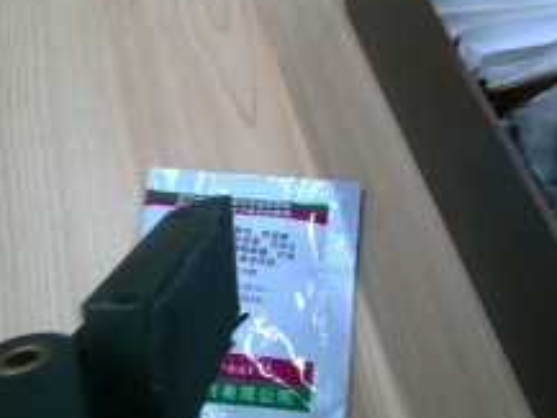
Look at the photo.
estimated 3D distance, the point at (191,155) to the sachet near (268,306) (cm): 6.3
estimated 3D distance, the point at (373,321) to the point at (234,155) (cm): 7.6
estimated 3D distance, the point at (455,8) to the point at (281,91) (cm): 7.7
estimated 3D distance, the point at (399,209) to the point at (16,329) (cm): 12.2
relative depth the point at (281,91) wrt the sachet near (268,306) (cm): 3.9
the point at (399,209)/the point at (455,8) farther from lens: point at (399,209)
